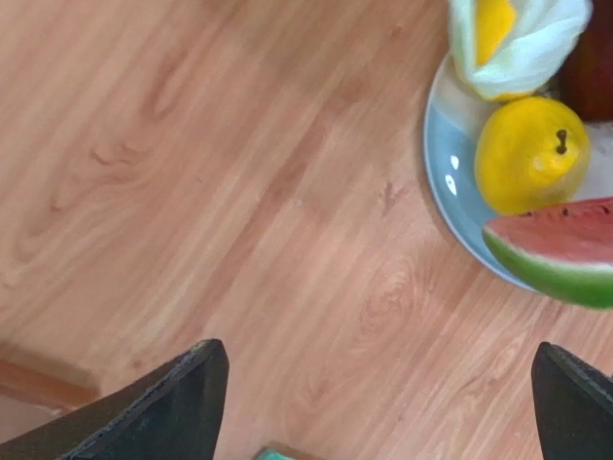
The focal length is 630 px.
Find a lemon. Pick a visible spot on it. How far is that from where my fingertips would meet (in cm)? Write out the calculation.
Where the fingertips would meet: pixel (379, 360), depth ~ 14.9 cm
Lemon: pixel (531, 160), depth ~ 36.7 cm
Ahead = object depth - fingertip depth = 36.7 - 14.9 = 21.8 cm
Right of the fingertips ~ 8.7 cm
Down from the fingertips ~ -8.8 cm
Total distance = sqrt(ahead**2 + right**2 + down**2) = sqrt(21.8**2 + 8.7**2 + (-8.8)**2) = 25.1 cm
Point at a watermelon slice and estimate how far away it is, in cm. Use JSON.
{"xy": [604, 252], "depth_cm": 31.2}
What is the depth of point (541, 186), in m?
0.370
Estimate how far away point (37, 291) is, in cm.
39.0
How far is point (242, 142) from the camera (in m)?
0.410
